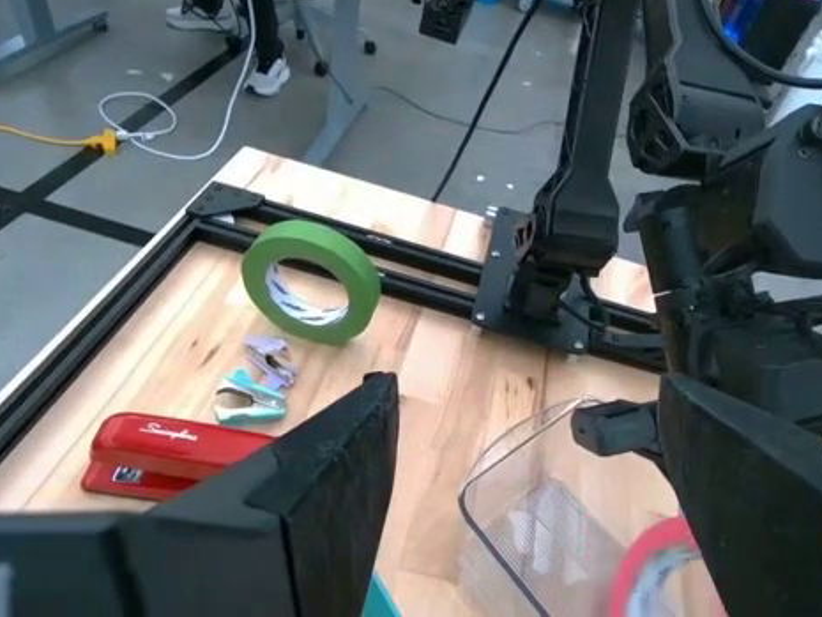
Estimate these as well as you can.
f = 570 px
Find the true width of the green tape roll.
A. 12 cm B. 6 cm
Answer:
A.
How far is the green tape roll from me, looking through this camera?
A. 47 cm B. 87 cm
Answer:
A.
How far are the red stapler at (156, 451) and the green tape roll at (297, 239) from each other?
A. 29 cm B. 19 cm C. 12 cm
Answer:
B.
